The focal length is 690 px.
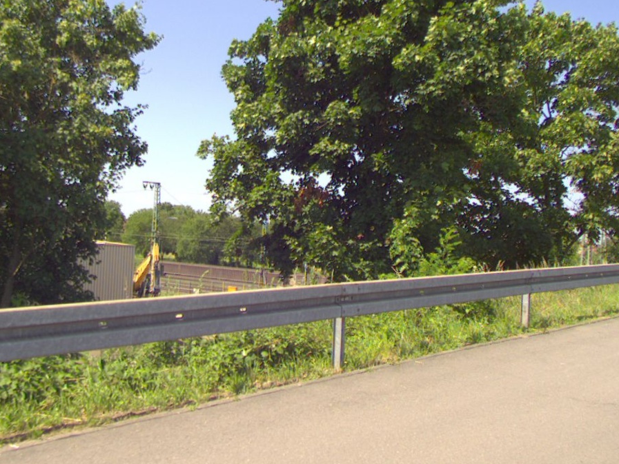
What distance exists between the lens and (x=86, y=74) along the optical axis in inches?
329

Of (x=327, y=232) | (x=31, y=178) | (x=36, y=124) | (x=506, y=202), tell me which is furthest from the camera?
(x=506, y=202)

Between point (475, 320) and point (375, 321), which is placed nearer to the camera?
point (375, 321)

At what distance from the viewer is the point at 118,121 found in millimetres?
8107

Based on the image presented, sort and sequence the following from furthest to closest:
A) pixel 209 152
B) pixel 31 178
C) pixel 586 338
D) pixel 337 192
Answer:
pixel 337 192 > pixel 209 152 > pixel 586 338 > pixel 31 178

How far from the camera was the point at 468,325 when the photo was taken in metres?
8.99

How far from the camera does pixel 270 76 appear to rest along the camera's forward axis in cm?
1515

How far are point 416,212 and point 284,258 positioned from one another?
13.4 feet

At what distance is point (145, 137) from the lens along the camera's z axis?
956 cm

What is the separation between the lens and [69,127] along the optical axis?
7946 mm

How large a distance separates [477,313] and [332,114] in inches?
252

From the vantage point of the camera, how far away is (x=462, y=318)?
9.38 metres

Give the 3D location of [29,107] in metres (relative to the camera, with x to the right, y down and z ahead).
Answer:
(-3.77, -1.61, 8.77)

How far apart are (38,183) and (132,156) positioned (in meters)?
2.30

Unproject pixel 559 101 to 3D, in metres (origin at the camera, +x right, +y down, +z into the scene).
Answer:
(8.50, -4.38, 25.37)

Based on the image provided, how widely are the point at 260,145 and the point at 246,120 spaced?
8.32 ft

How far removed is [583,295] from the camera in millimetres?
12508

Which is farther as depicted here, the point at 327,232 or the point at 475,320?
the point at 327,232

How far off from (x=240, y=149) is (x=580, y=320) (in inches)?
391

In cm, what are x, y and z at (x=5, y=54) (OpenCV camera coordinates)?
(-330, -187, 703)

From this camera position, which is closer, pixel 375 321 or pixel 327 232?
pixel 375 321

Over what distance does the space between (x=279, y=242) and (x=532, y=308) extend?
889 cm

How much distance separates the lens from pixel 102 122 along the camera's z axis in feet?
26.2
